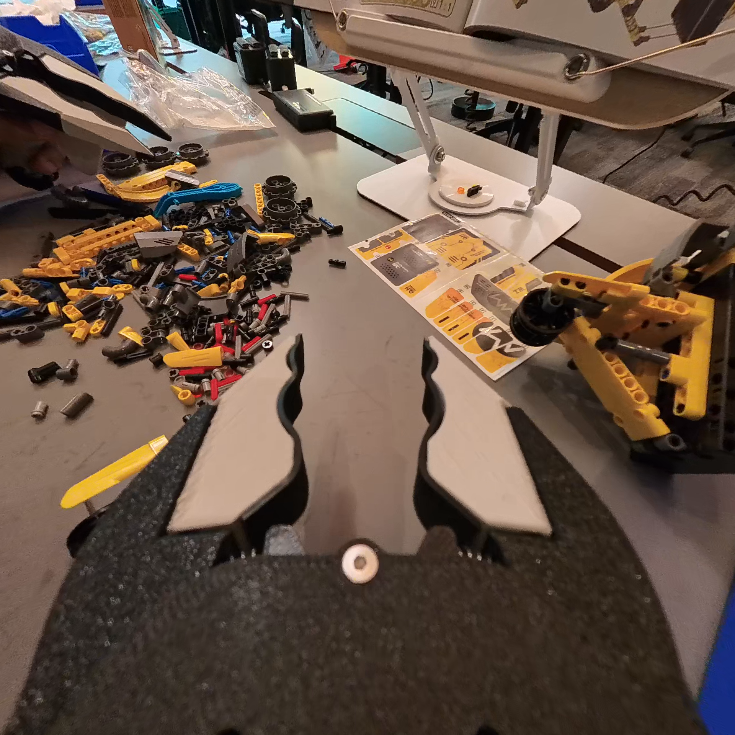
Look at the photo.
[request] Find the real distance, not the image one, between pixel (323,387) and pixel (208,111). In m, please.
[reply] Roughly 0.488 m.
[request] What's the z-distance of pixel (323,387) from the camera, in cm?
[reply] Around 21.1 cm.
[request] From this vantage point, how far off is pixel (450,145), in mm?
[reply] 465 mm, roughly.
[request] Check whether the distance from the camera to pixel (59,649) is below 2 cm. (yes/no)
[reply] No.
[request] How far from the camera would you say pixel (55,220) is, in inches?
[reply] About 12.6 in.
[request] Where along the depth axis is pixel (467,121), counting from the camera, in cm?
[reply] The camera is 258.8 cm from pixel (467,121).
